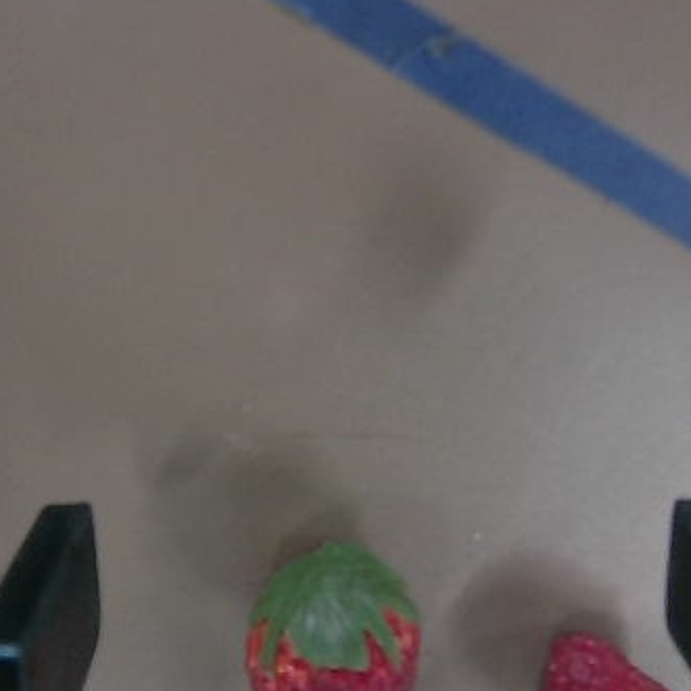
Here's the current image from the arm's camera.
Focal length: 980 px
Under 40 mm from my fingertips to the strawberry seen at (330, 639)? Return a boolean.
true

